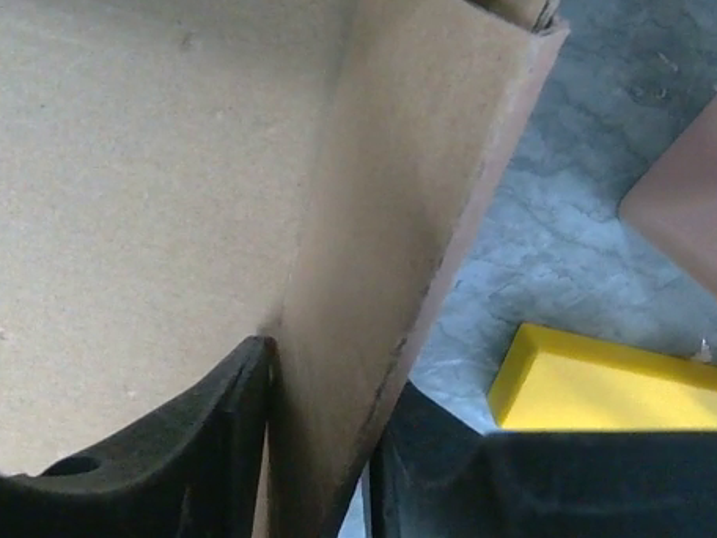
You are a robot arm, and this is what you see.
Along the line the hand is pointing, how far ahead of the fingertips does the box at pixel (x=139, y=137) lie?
29 mm
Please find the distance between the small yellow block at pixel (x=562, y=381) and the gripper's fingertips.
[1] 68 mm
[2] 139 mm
1
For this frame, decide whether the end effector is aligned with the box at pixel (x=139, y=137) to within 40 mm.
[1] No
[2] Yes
1
